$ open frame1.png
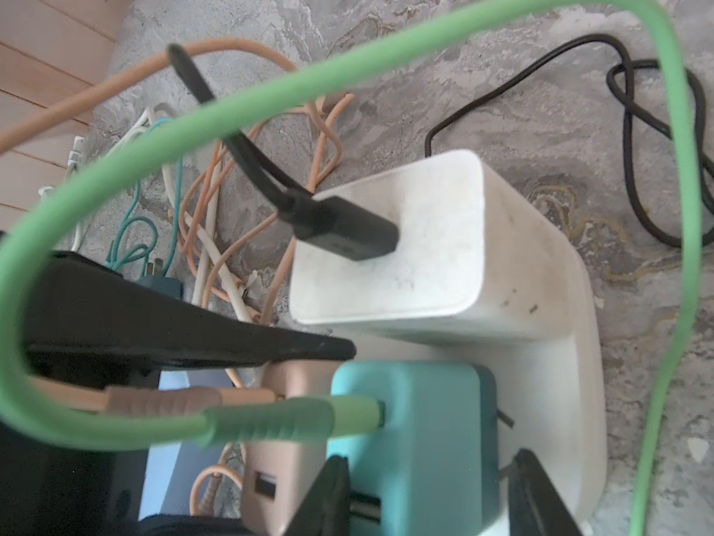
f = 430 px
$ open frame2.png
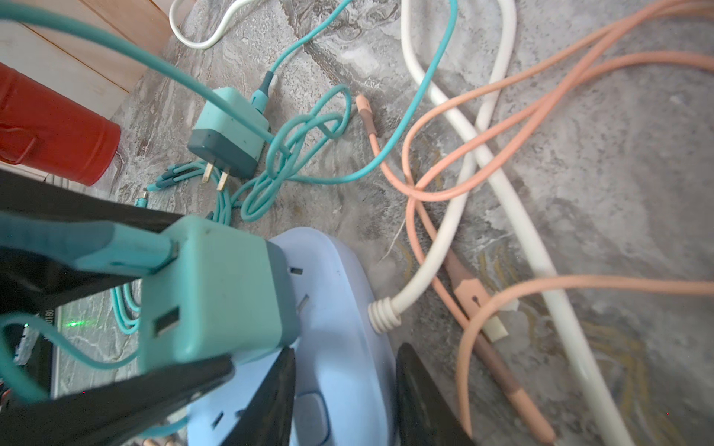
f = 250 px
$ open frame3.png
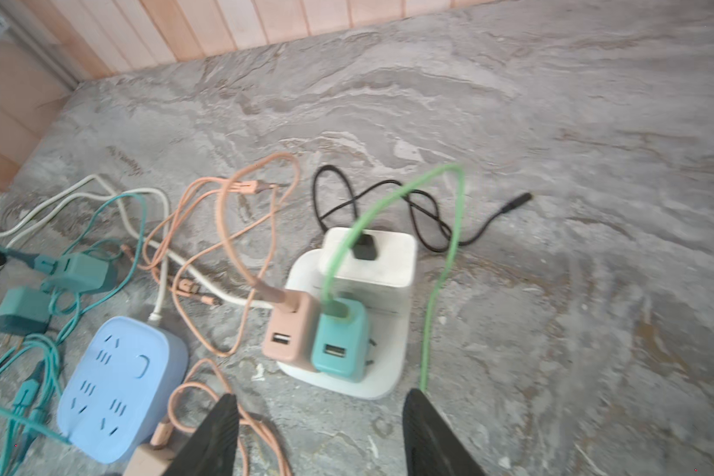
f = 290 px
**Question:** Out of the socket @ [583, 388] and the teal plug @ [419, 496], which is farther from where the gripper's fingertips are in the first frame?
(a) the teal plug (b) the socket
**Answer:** b

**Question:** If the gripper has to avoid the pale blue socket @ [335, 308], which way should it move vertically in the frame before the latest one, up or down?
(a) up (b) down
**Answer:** b

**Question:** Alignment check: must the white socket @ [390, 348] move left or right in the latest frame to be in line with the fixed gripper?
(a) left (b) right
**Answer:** a

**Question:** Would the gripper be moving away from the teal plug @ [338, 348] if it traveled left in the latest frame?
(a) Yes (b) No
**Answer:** a

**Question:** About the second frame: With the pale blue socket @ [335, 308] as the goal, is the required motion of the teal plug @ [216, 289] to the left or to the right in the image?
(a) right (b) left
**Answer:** a

